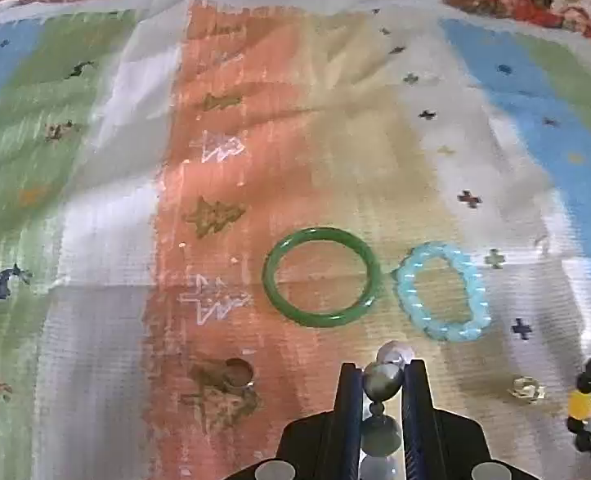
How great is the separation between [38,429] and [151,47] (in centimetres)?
38.5

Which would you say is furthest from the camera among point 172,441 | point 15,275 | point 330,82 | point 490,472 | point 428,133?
point 330,82

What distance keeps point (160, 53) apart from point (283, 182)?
221 mm

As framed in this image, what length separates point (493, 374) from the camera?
27.7 centimetres

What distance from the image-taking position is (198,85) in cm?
44.6

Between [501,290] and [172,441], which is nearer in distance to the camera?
[172,441]

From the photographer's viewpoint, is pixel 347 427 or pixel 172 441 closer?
pixel 347 427

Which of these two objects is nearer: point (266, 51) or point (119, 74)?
point (119, 74)

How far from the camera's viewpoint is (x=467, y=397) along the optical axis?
0.267 m

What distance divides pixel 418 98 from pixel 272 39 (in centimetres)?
17.0

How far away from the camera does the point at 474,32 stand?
0.592m

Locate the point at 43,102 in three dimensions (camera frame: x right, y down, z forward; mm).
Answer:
(-240, -127, 418)

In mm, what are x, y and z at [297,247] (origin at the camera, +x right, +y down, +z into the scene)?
(2, 5, 332)

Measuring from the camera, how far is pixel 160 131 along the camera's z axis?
400 millimetres

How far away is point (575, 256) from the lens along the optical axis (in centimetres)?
34.1

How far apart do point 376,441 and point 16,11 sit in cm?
68.2

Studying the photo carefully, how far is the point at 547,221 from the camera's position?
0.360 metres

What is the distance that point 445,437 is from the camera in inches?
3.38

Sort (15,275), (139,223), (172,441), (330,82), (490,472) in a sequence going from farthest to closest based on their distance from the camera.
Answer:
(330,82)
(139,223)
(15,275)
(172,441)
(490,472)

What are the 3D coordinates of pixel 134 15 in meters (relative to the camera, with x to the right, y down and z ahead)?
(-0.197, -0.260, 0.530)

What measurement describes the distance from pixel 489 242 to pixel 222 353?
0.202 metres

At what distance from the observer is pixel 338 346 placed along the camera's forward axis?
0.287 m

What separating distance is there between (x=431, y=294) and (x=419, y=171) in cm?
12.0
